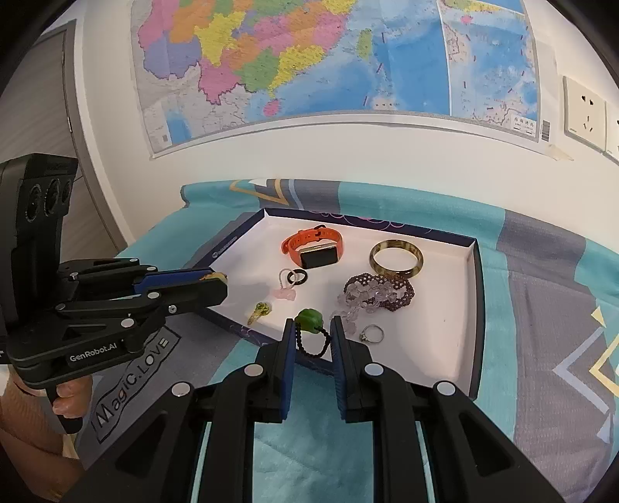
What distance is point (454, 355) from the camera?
0.501 ft

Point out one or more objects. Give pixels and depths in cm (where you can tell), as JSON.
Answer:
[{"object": "purple bead bracelet", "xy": [381, 290]}, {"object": "small yellow-green clip", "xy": [258, 312], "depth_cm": 21.1}, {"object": "cloth", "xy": [542, 271]}, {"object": "white floor", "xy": [442, 316], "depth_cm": 18.2}, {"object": "orange watch", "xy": [315, 248], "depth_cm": 24.3}, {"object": "silver ring", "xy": [372, 334]}]

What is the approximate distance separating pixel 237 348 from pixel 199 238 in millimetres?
234

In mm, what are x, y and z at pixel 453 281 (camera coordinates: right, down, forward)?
(142, 15, 208)

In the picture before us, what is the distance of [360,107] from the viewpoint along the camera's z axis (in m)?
0.258

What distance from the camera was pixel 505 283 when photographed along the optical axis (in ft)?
0.620

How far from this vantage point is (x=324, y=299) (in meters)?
0.218

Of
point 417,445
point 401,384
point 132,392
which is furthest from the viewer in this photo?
point 132,392

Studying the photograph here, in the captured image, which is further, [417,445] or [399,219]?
[399,219]

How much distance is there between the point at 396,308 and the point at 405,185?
0.186m

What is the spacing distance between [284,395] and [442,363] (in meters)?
0.138

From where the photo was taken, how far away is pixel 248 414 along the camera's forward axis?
0.060 m

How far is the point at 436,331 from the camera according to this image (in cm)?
17.2

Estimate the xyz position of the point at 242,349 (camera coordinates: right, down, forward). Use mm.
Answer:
(-59, 72, 189)

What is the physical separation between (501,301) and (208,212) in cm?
49.0

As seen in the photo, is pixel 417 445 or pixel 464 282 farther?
pixel 464 282

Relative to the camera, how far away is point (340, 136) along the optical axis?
0.299 m

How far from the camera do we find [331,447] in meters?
0.120
